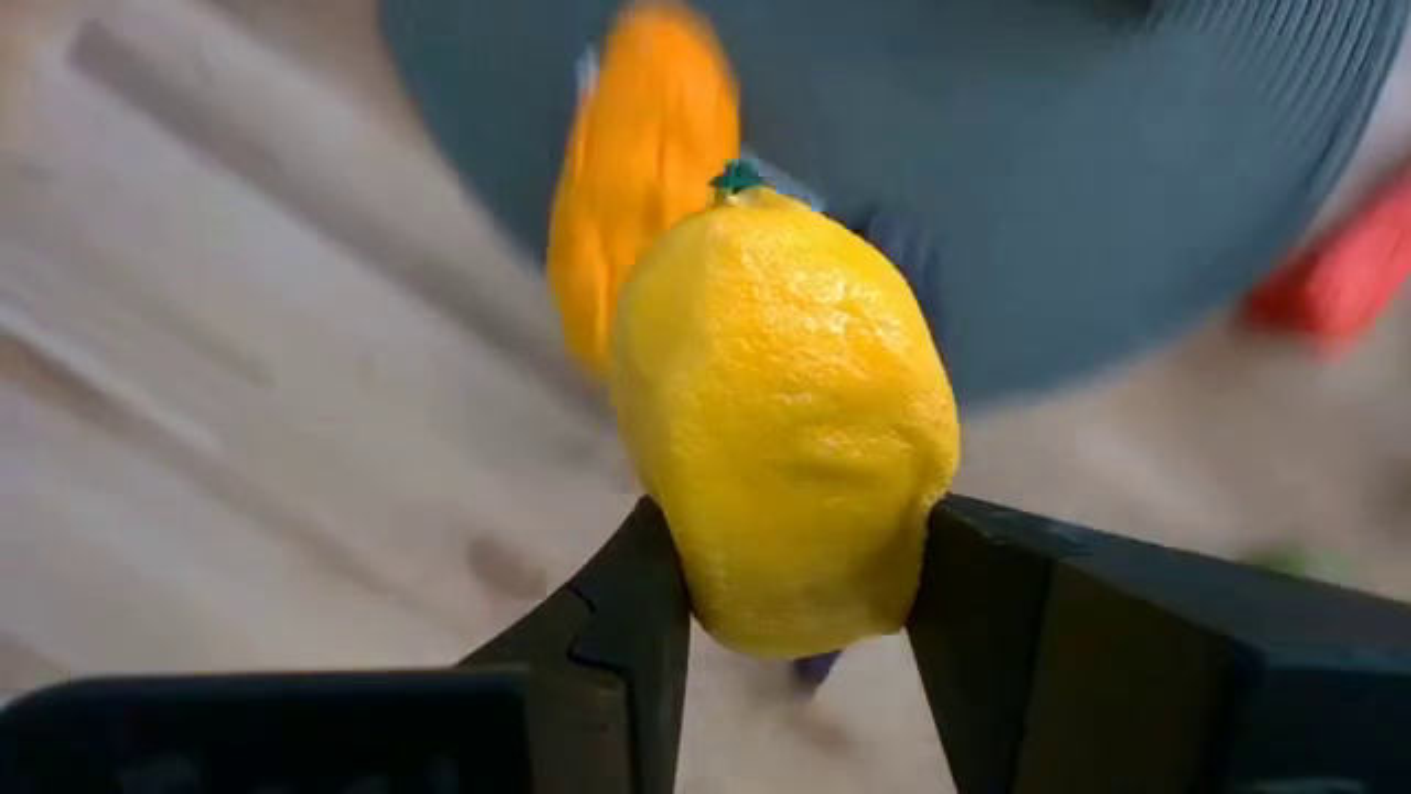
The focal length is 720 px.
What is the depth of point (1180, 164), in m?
0.26
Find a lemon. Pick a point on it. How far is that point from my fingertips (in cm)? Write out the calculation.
Where the fingertips would meet: at (790, 519), depth ≈ 10.9 cm
Lemon: at (781, 387), depth ≈ 8.2 cm
Ahead = object depth - fingertip depth = 8.2 - 10.9 = -2.7 cm
Right of the fingertips ≈ -0.4 cm
Down from the fingertips ≈ -2.0 cm
Straight-line distance = √(ahead² + right² + down²) = √((-2.7)² + (-0.4)² + (-2.0)²) = 3.4 cm
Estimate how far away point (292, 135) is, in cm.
24.7
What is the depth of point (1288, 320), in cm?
24.1
